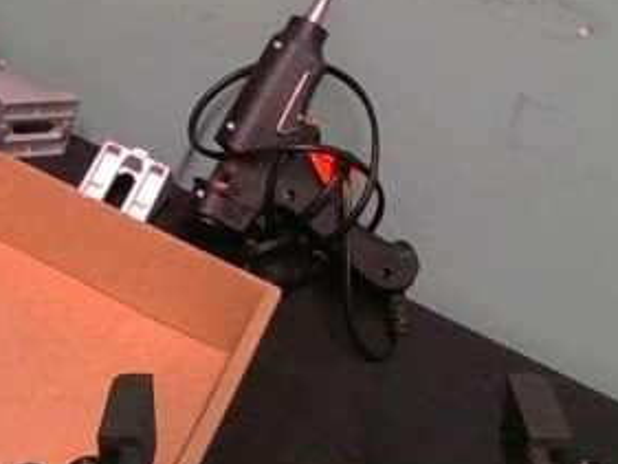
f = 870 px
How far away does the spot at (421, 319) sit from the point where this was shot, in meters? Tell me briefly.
The spot at (421, 319) has a depth from the camera of 0.428 m.
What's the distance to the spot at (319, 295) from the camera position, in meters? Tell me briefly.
The range from the camera to the spot at (319, 295) is 0.413 m.
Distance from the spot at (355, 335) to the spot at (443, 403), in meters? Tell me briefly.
From the spot at (443, 403) to the spot at (355, 335) it is 0.048 m.
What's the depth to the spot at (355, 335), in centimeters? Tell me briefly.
From the lens, the spot at (355, 335) is about 38.3 cm away.
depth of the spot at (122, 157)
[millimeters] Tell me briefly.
The spot at (122, 157) lies at roughly 395 mm from the camera.
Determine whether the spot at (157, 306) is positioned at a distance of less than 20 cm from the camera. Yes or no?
no
